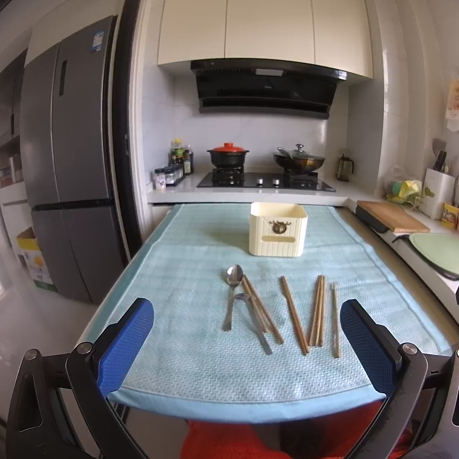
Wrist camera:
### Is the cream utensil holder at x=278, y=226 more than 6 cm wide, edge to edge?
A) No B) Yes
B) Yes

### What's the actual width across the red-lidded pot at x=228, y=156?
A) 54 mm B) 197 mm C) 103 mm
B) 197 mm

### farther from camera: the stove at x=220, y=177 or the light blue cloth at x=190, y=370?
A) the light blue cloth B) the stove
B) the stove

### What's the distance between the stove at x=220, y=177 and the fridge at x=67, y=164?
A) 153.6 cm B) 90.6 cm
B) 90.6 cm

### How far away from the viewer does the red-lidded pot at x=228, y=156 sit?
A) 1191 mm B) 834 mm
A) 1191 mm

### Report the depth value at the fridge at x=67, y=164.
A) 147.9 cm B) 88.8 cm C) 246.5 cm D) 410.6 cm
B) 88.8 cm

